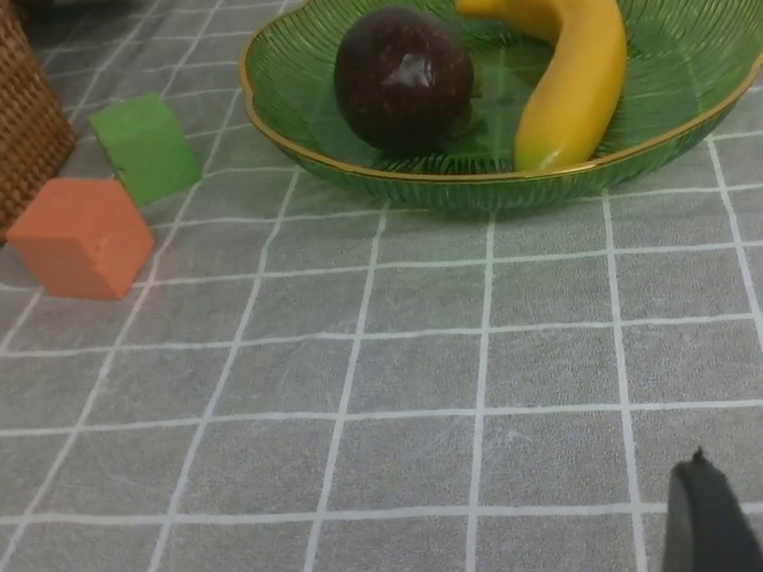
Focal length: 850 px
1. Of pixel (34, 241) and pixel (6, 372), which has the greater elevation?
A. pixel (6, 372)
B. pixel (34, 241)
B
